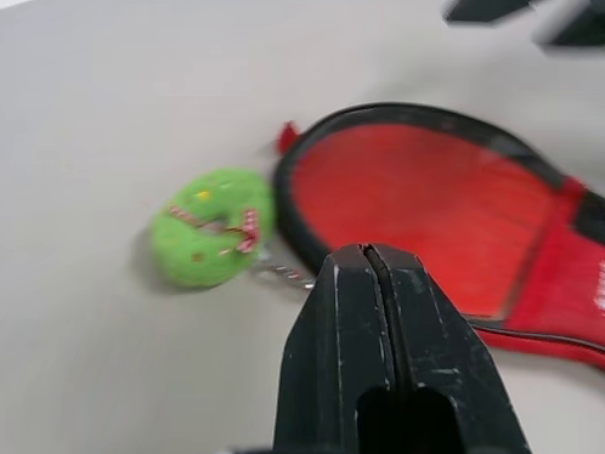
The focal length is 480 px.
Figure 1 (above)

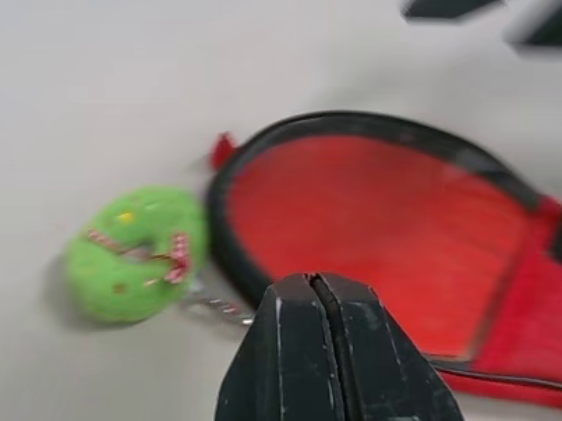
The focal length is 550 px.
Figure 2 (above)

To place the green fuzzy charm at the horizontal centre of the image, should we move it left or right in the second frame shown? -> right
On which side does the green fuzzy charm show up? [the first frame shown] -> left
